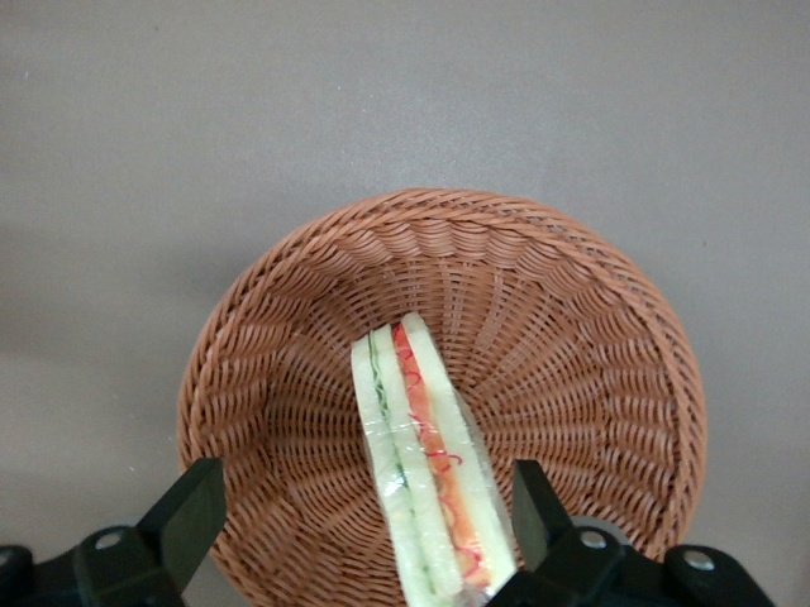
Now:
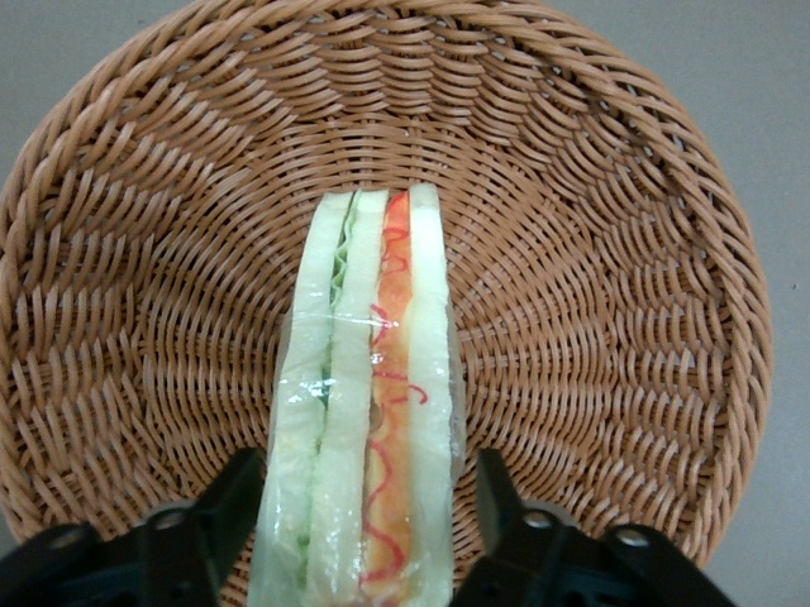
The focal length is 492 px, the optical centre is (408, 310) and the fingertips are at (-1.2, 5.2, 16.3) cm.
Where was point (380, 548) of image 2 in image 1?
[467, 557]
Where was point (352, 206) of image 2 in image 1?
[372, 346]
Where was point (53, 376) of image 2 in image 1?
[245, 519]
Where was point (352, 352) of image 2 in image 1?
[409, 450]
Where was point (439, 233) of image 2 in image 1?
[432, 347]
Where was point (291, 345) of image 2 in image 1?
[374, 457]
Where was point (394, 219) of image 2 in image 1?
[401, 345]
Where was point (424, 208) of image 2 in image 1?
[415, 332]
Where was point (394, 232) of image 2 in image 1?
[404, 353]
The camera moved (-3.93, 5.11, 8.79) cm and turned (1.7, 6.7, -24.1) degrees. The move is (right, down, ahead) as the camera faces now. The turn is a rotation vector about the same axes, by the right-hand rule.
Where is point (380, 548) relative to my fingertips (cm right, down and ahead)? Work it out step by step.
In image 1: (467, 557)
Lens distortion: small
Without the rotation = (467, 557) rotated by (-1.7, -6.7, 24.1) degrees = (300, 567)
Shift in x = 300 − 380 = -80 px
Pixels from centre = 300 − 408 = -108 px
Depth = (focal length × move right − pixels from centre × move ahead) / shift = (492 × (-3.93) − (-108) × 8.79) / (-80) = (-1933.56 − (-949.32)) / (-80) = -984.24 / (-80) = 12.3 cm
Right of the camera = (x − centre x) × depth / focal length = (380 − 408) × 12.3 / 492 = -0.7 cm
Down from the camera = (y − centre y) × depth / focal length = (548 − 310) × 12.3 / 492 = 6.0 cm
From the fingertips = (right, down, depth) − fingertips = (-0.7, 6.0, 12.3) − (-1.2, 5.2, 16.3) = (0.5, 0.8, -4.0) cm
Between the fingers? maybe
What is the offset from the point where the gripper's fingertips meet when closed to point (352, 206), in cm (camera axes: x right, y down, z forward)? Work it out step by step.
In image 1: (372, 346)
Lens distortion: small
Without the rotation = (372, 346) rotated by (-1.7, -6.7, 24.1) degrees = (300, 331)
Shift in y = 331 − 206 = 125 px
Pixels from centre = 331 − 310 = 21 px
Depth = (focal length × move down − pixels from centre × move ahead) / shift = (492 × 5.11 − 21 × 8.79) / 125 = (2514.12 − 184.59) / 125 = 2329.53 / 125 = 18.6 cm
Right of the camera = (x − centre x) × depth / focal length = (352 − 408) × 18.6 / 492 = -2.1 cm
Down from the camera = (y − centre y) × depth / focal length = (206 − 310) × 18.6 / 492 = -3.9 cm
From the fingertips = (right, down, depth) − fingertips = (-2.1, -3.9, 18.6) − (-1.2, 5.2, 16.3) = (-0.9, -9.1, 2.3) cm
Between the fingers? no
